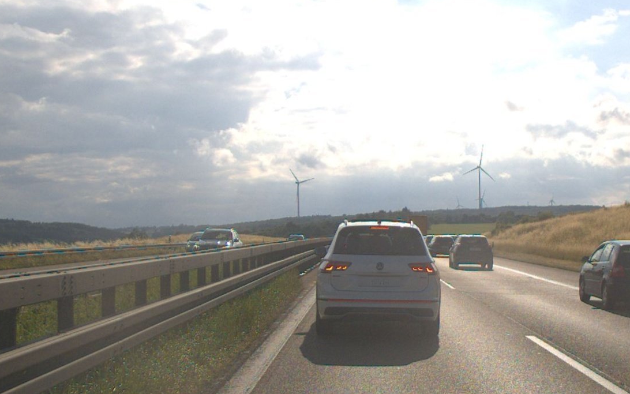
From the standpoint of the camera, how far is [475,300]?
69.2 feet

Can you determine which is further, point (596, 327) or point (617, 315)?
point (617, 315)

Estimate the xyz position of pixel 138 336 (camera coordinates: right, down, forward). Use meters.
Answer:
(-1.62, 1.23, 8.70)

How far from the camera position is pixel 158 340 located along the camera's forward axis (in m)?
10.3

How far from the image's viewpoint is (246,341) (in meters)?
12.8

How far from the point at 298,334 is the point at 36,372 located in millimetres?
7998

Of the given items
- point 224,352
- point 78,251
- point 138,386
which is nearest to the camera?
point 138,386

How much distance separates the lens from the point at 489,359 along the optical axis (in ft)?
36.6

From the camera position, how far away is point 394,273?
12.7 metres

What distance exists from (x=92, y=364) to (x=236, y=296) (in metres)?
8.08

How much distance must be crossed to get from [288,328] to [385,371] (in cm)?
475

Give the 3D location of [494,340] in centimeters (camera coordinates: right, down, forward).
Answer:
(257, 196, 1313)

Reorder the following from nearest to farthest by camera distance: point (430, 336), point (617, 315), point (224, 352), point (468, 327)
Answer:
1. point (224, 352)
2. point (430, 336)
3. point (468, 327)
4. point (617, 315)

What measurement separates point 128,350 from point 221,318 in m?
3.88

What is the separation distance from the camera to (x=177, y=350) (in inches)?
379

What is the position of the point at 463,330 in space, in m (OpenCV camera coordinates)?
(2.33, 2.01, 14.49)

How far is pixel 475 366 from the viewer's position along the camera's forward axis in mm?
10602

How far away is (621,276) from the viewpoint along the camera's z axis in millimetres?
18906

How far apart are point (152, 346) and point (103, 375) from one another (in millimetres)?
2057

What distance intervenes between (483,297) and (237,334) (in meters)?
11.2

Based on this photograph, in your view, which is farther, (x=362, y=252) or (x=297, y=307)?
(x=297, y=307)

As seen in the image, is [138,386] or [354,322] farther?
[354,322]

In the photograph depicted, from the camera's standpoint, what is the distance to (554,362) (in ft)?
35.8
